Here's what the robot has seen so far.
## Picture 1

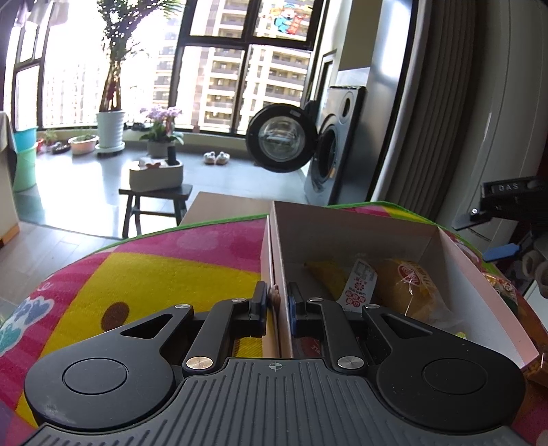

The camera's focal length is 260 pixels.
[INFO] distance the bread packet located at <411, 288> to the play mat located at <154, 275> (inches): 9
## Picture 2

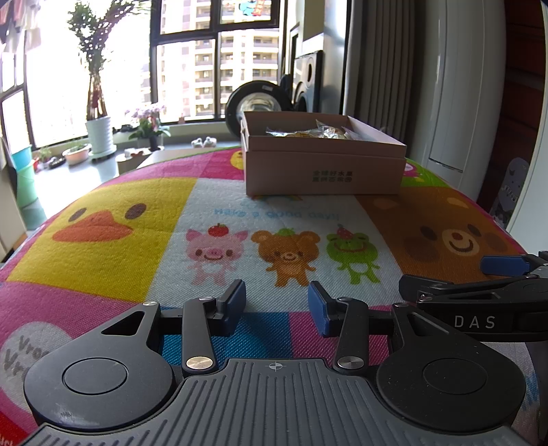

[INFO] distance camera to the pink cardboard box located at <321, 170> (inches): 11
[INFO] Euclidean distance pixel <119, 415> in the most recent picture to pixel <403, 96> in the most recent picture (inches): 44
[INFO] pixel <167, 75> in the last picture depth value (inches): 87
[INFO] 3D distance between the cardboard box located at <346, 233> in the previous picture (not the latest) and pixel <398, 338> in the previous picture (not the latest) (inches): 7
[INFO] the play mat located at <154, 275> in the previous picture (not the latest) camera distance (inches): 8
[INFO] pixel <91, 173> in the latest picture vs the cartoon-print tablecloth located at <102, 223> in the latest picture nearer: cartoon-print tablecloth located at <102, 223> in the latest picture
